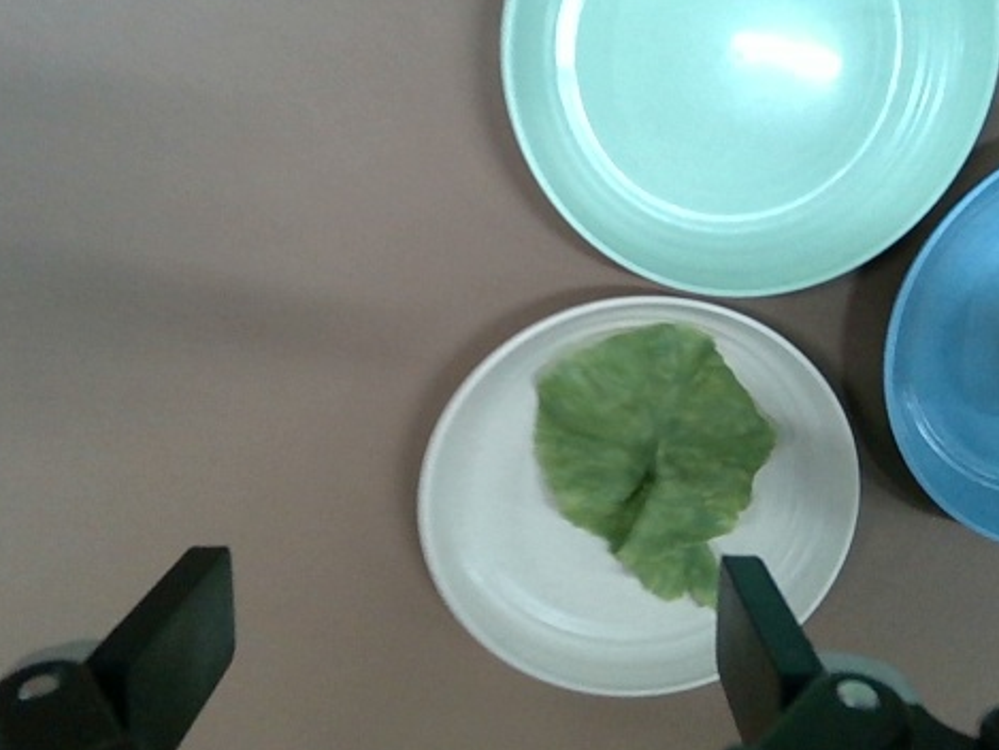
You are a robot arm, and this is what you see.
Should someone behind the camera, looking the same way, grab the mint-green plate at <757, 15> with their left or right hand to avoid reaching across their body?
right
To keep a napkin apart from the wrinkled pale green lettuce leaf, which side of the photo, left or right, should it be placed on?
left
